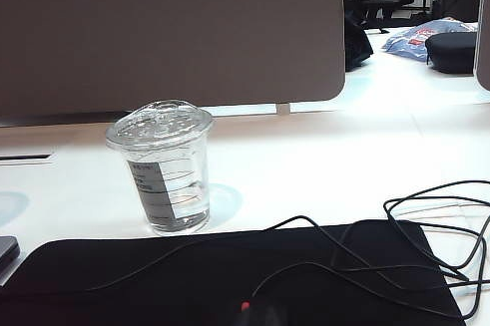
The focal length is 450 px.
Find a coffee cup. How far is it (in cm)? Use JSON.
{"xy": [164, 169], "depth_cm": 40.5}
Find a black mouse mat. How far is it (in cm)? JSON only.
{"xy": [177, 313], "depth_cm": 34.1}
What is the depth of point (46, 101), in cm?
74.9
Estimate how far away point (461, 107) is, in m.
0.74
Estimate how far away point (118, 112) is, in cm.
79.4
